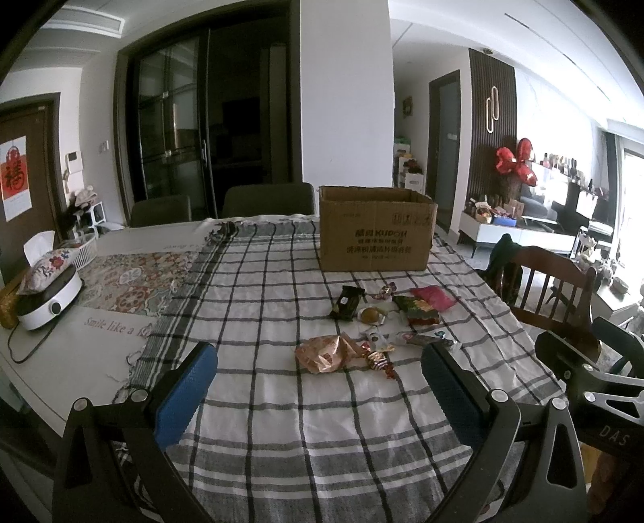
[INFO] the crumpled tan packet z distance from camera: 27.8 centimetres.
[INFO] open cardboard box (x, y): (376, 229)
[INFO] sensor-to-point at (232, 266) distance: 54.3 centimetres.
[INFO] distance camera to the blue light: Blue light not found.
